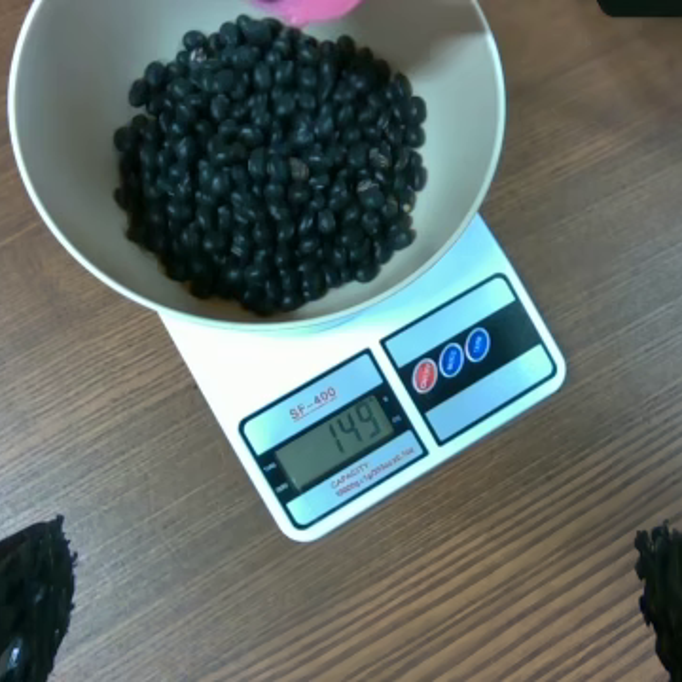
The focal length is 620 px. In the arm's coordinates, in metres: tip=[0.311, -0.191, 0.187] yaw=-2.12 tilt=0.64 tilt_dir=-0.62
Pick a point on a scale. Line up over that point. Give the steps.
Scale: pixel (372, 396)
Going straight down, the gripper lands at: (346, 493)
Gap right in the image ≈ 0.011 m
Gap up in the image ≈ 0.043 m
Image right, in the arm's axes = (cos(yaw), sin(yaw)) = (cos(-2.12), sin(-2.12)) = (-0.522, -0.853)
Image up, in the arm's axes = (-sin(yaw), cos(yaw)) = (0.853, -0.522)
Move = gap right × image right + gap up × image up = 0.011 × (-0.522, -0.853) + 0.043 × (0.853, -0.522) = (0.031, -0.032) m
Target = tip + move = (0.311, -0.191) + (0.031, -0.032) = (0.342, -0.223) m
Distance to move = √(0.031² + (-0.032)²) = 0.045 m
Lined up to begin with (within 0.02 m)? 0.045 ≥ 0.02, so no
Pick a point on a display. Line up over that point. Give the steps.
Display: pixel (355, 429)
Going straight down, the gripper lands at: (346, 493)
Gap right in the image ≈ 0.004 m
Gap up in the image ≈ 0.028 m
Image right, in the arm's axes = (cos(yaw), sin(yaw)) = (cos(-2.12), sin(-2.12)) = (-0.522, -0.853)
Image up, in the arm's axes = (-sin(yaw), cos(yaw)) = (0.853, -0.522)
Move = gap right × image right + gap up × image up = 0.004 × (-0.522, -0.853) + 0.028 × (0.853, -0.522) = (0.022, -0.018) m
Target = tip + move = (0.311, -0.191) + (0.022, -0.018) = (0.333, -0.209) m
Distance to move = √(0.022² + (-0.018)²) = 0.028 m
Lined up to begin with (within 0.02 m)? 0.028 ≥ 0.02, so no
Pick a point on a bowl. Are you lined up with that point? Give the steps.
Bowl: pixel (89, 44)
Going straight down, the gripper lands at: (346, 493)
Gap right in the image ≈ -0.101 m
Gap up in the image ≈ 0.169 m
Image right, in the arm's axes = (cos(yaw), sin(yaw)) = (cos(-2.12), sin(-2.12)) = (-0.522, -0.853)
Image up, in the arm's axes = (-sin(yaw), cos(yaw)) = (0.853, -0.522)
Move = gap right × image right + gap up × image up = -0.101 × (-0.522, -0.853) + 0.169 × (0.853, -0.522) = (0.197, -0.002) m
Target = tip + move = (0.311, -0.191) + (0.197, -0.002) = (0.508, -0.193) m
Distance to move = √(0.197² + (-0.002)²) = 0.197 m
Lined up (within 0.02 m)? 0.197 ≥ 0.02, so no
